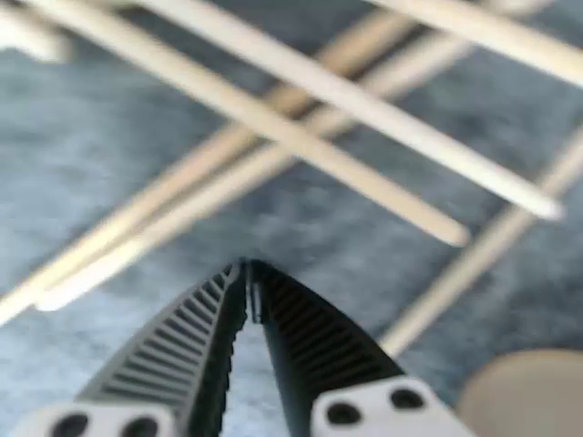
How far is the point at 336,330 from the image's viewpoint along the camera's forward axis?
0.323 ft

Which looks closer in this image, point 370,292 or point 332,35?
point 332,35

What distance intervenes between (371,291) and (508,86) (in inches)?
2.54

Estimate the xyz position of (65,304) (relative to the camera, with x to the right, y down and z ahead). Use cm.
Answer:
(-6.8, 2.5, 12.4)

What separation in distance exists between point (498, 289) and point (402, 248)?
0.03 metres

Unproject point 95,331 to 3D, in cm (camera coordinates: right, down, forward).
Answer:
(-6.2, 3.5, 13.0)

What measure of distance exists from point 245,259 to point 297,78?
0.172ft

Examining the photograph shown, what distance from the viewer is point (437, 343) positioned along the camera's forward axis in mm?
131

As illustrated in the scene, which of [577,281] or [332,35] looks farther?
[577,281]

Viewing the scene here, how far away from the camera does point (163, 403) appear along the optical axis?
0.258 ft

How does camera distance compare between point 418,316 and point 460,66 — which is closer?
point 460,66

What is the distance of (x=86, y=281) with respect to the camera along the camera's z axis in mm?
117

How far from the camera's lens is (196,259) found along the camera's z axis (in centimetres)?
11.8

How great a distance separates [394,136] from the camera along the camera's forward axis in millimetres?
97

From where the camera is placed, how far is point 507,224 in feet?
0.36

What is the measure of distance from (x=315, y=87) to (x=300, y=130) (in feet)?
0.03

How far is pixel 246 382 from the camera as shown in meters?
0.14

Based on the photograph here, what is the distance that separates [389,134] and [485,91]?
0.02 meters

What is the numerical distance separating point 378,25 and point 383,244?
0.06 meters

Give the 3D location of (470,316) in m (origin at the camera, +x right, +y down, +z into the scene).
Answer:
(0.055, 0.029, 0.126)

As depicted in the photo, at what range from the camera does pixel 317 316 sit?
103 mm
